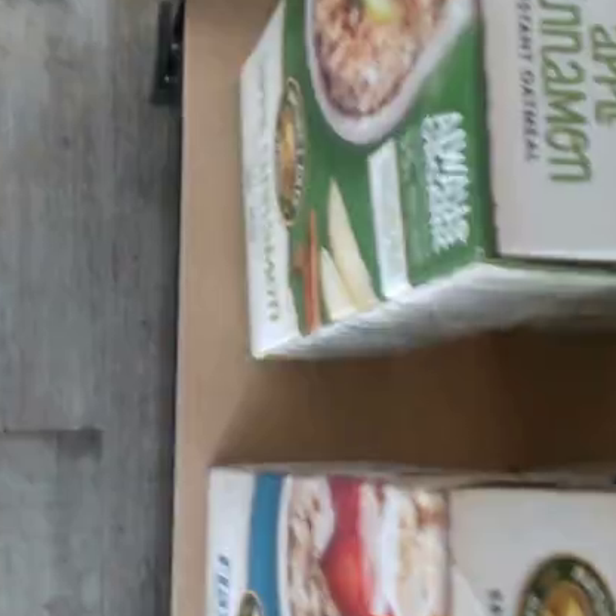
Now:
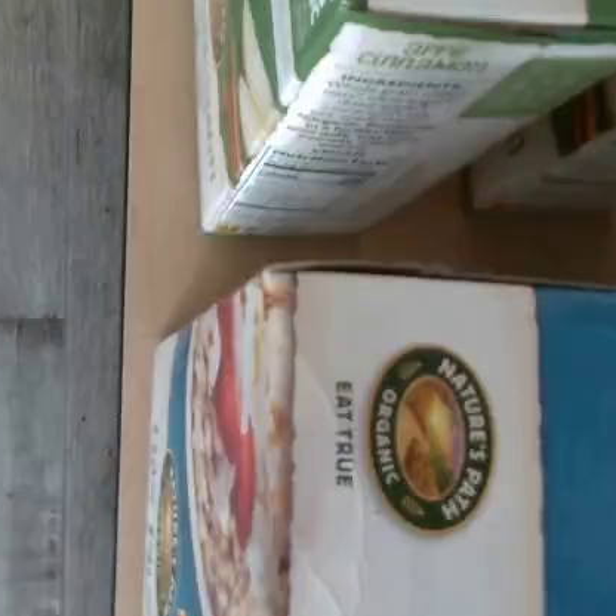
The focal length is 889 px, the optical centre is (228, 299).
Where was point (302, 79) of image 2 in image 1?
[414, 286]
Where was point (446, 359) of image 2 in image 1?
[578, 566]
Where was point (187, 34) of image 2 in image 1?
[233, 172]
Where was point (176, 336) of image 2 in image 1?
[252, 479]
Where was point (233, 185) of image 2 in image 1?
[302, 335]
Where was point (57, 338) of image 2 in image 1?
[95, 449]
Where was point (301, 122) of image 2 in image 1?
[398, 307]
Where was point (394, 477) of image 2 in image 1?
out of view
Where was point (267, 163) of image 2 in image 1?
[349, 326]
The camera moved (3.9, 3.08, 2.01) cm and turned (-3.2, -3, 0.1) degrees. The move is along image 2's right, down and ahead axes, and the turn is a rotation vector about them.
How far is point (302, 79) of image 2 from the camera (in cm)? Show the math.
Match in image 1: (414, 286)
Lens distortion: small
Corrected for the turn = (414, 286) rotated by (3.2, 3, -0.1) degrees = (464, 235)
Parallax in x = 464 - 302 = 162 px
Pixels from centre = 464 - 228 = 236 px
Depth = (focal length * move right - pixels from centre * move ahead) / parallax = (889 * 3.9 - 236 * 2.01) / 162 = (3467.1 - 474.36) / 162 = 2992.74 / 162 = 18.5 cm
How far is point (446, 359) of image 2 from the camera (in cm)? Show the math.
Match in image 1: (578, 566)
Lens distortion: small
Corrected for the turn = (578, 566) rotated by (3.2, 3, -0.1) degrees = (628, 517)
Parallax in x = 628 - 446 = 182 px
Pixels from centre = 628 - 228 = 400 px
Depth = (focal length * move right - pixels from centre * move ahead) / parallax = (889 * 3.9 - 400 * 2.01) / 182 = (3467.1 - 804) / 182 = 2663.1 / 182 = 14.6 cm
